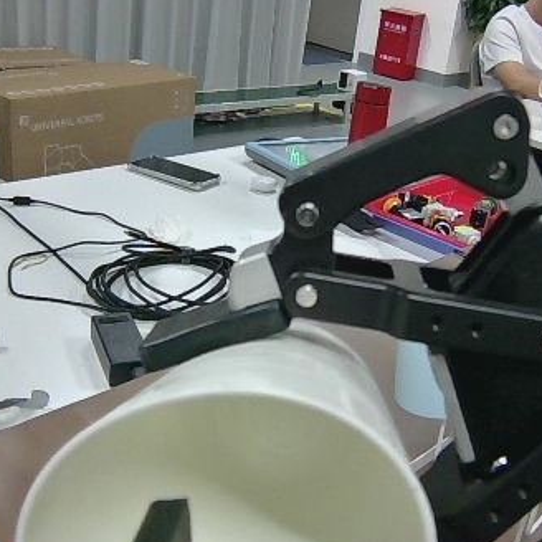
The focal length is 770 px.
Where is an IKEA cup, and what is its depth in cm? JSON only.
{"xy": [268, 430], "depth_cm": 16.5}
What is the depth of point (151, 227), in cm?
119.9
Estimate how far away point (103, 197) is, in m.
1.289
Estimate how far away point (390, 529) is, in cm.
15.3
